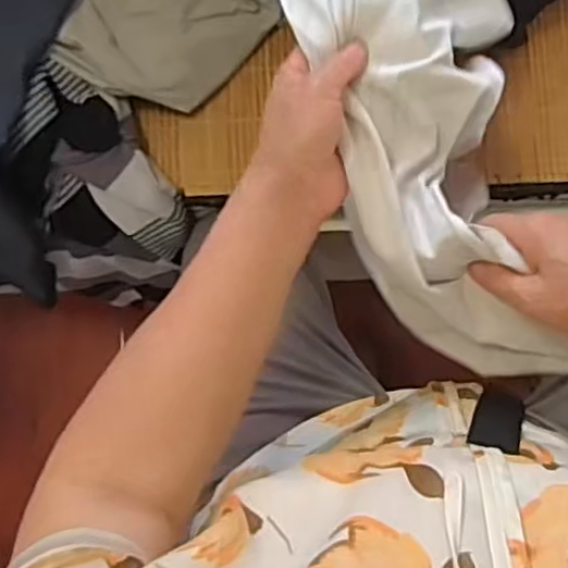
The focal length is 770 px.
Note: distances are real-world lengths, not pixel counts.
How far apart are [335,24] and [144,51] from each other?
28.1cm

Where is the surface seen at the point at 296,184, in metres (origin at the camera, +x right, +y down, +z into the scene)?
(0.009, -0.059, 0.463)

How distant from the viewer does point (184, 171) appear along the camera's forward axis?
2.470 feet

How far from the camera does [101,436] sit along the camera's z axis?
0.42m

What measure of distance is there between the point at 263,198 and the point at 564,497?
237mm

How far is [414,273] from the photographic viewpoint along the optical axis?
1.580 feet

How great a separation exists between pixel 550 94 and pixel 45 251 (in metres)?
0.51

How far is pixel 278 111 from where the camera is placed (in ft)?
1.52

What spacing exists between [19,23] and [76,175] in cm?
13.0

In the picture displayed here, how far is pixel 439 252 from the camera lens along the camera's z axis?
0.48 metres

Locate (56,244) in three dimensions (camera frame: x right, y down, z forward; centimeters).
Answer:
(-21.0, -3.6, 76.6)

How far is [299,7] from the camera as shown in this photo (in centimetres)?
49.3

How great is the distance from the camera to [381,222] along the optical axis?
0.49 metres

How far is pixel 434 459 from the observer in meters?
0.37

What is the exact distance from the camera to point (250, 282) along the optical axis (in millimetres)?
454

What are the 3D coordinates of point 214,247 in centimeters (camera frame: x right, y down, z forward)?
(-3.8, -2.1, 45.6)

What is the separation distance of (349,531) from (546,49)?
57.3cm
